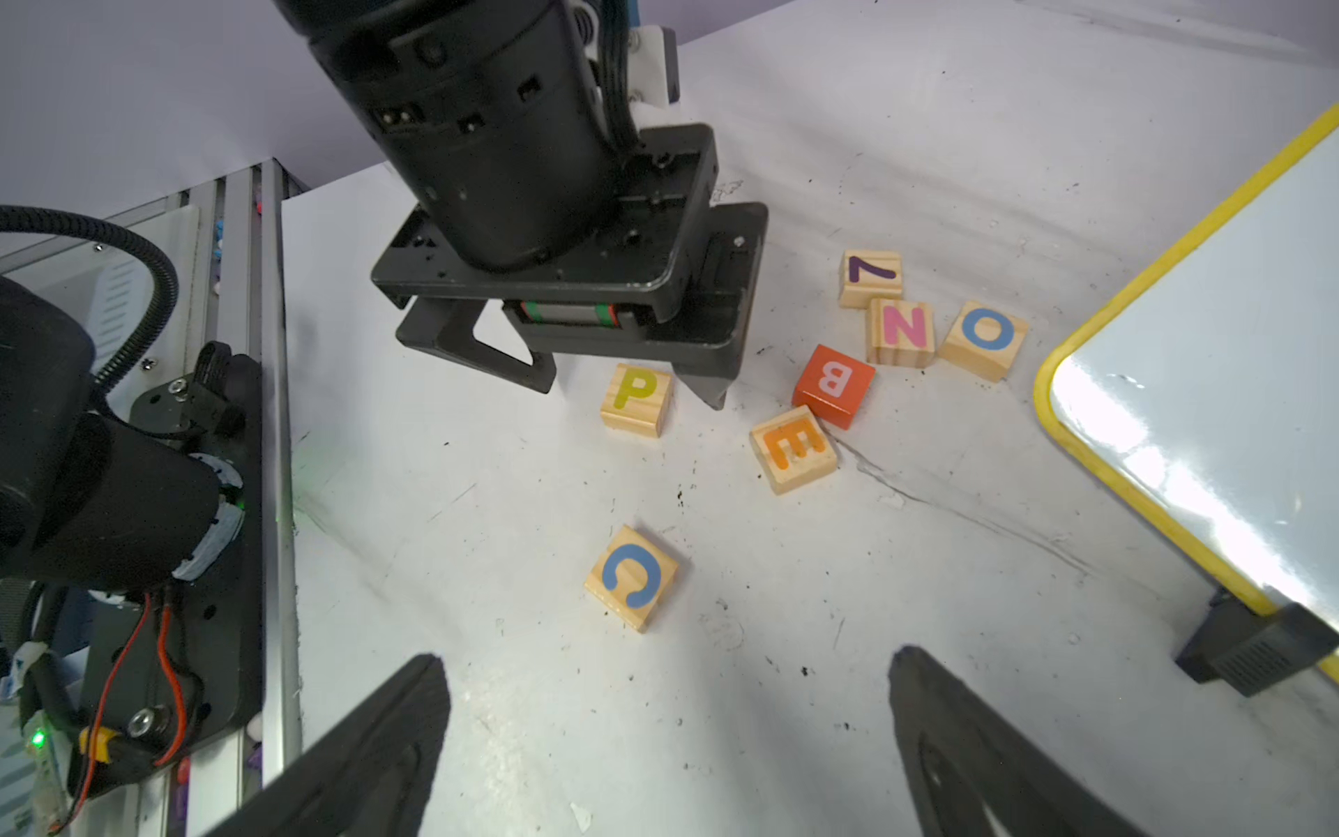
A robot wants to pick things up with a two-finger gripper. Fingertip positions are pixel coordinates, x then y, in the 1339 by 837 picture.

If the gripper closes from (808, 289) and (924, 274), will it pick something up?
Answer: Yes

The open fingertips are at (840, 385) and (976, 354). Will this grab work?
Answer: No

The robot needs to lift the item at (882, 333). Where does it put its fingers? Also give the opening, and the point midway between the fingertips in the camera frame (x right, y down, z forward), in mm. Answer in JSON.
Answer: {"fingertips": [[821, 322], [941, 302]], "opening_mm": 65, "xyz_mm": [121, -49, 257]}

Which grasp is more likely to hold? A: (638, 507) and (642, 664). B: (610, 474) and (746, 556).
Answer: A

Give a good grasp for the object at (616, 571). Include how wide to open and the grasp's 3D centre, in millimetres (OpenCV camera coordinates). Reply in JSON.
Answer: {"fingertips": [[589, 544], [685, 620]], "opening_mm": 53, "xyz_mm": [-11, 70, 205]}

